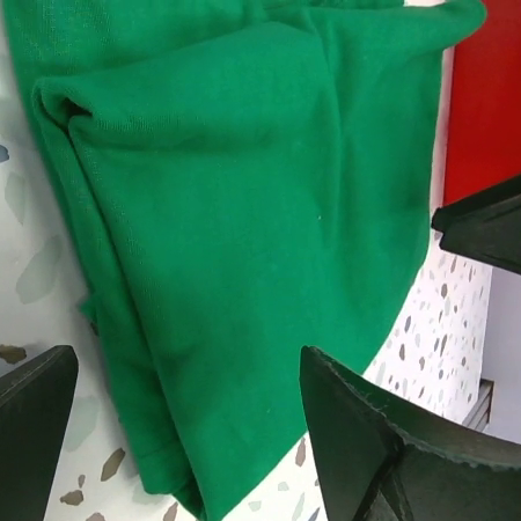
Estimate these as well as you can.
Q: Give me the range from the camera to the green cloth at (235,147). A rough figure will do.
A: I'd estimate 16 centimeters.
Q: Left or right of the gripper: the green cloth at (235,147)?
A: I'm going with right.
